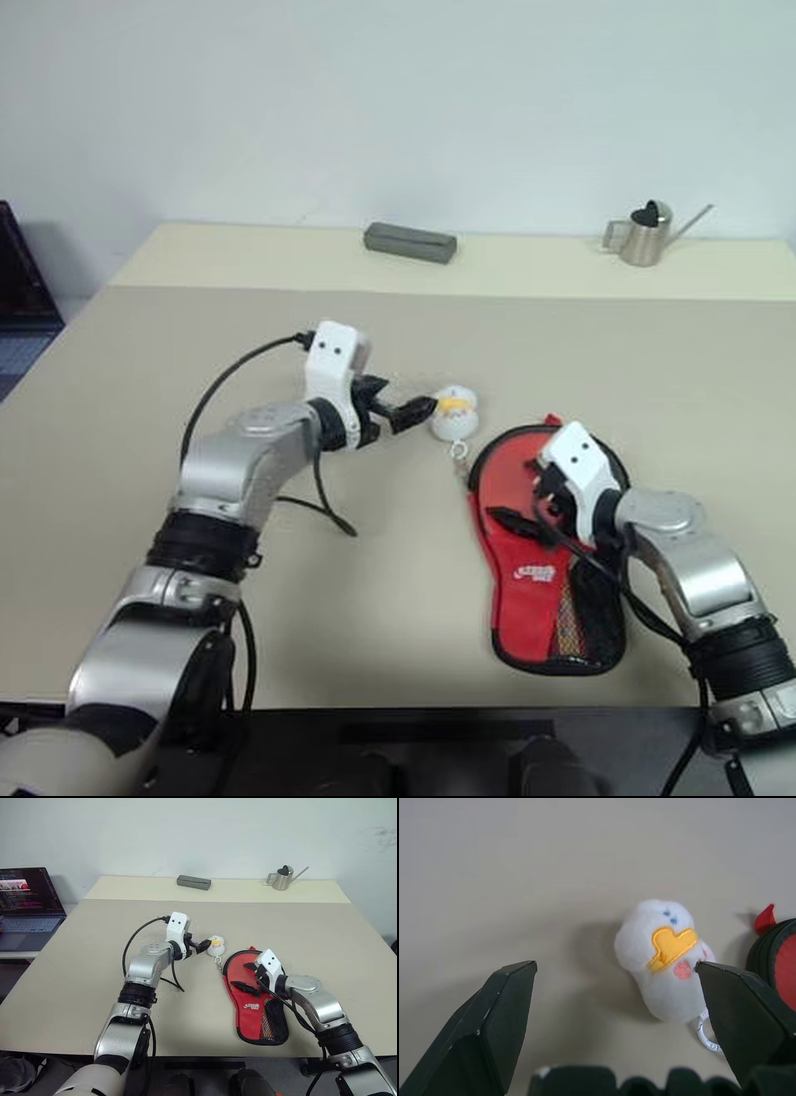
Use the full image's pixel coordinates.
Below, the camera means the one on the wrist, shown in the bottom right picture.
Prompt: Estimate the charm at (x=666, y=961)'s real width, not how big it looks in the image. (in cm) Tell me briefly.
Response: I'd estimate 4.5 centimetres.

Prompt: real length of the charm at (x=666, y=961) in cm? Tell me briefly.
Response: I'd say 6.7 centimetres.

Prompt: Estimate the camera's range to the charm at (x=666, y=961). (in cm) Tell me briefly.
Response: It's roughly 12.8 centimetres from the lens.

